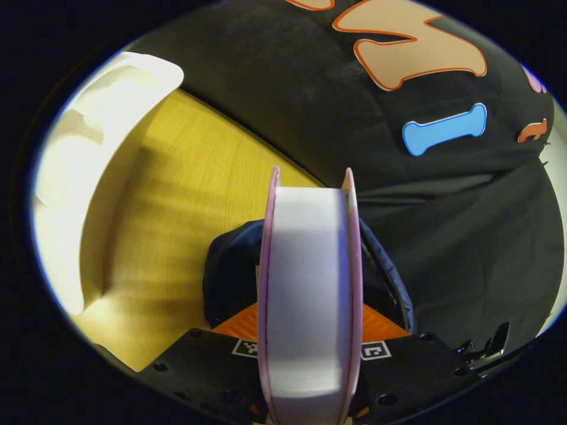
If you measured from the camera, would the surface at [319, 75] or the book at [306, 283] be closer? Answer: the book at [306, 283]
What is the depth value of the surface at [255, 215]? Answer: 0.390 metres
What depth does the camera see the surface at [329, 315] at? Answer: 0.075 metres
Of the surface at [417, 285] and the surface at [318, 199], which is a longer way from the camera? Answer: the surface at [417, 285]
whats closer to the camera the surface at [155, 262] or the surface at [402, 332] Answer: the surface at [402, 332]
